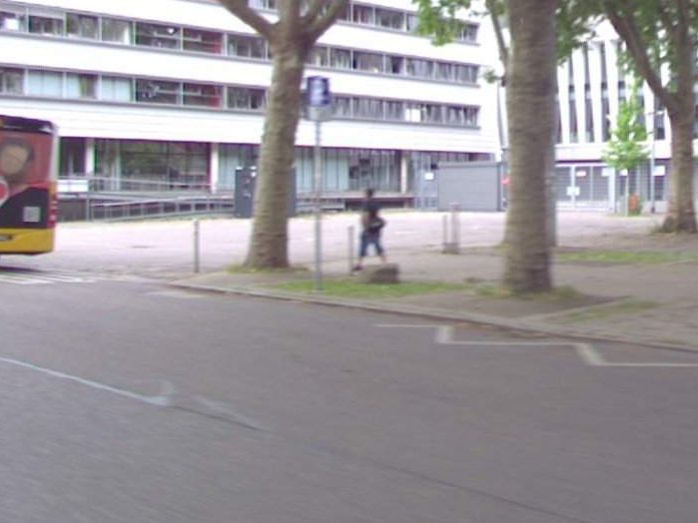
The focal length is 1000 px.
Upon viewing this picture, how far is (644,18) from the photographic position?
30.3m

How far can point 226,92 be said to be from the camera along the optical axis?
57.2 meters

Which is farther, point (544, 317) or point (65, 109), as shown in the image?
point (65, 109)

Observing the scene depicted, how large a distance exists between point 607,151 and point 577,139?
2.79 m

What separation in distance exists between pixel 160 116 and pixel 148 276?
3536 cm

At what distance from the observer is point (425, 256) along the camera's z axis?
24290mm

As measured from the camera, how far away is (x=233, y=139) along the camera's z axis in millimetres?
57885

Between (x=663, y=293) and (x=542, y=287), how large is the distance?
8.00ft

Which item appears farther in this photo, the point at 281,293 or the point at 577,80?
the point at 577,80

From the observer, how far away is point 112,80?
5298 centimetres

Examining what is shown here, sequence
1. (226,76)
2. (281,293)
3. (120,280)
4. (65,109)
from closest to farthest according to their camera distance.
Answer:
(281,293)
(120,280)
(65,109)
(226,76)

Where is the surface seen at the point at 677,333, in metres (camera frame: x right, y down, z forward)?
(3.63, 0.80, 10.72)

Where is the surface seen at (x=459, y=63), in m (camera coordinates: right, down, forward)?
(7.75, -13.51, 68.92)

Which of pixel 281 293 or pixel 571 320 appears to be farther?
pixel 281 293

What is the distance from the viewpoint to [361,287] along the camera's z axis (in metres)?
16.7

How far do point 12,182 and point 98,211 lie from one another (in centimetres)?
3367

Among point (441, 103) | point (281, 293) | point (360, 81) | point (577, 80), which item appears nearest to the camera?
point (281, 293)

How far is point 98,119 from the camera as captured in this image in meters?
53.0

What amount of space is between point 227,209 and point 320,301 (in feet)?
137

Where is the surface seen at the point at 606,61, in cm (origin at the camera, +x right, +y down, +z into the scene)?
(1918, -1446, 7180)

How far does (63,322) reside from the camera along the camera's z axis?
503 inches

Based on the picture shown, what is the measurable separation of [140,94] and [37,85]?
625 cm

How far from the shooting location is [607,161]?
73.5m
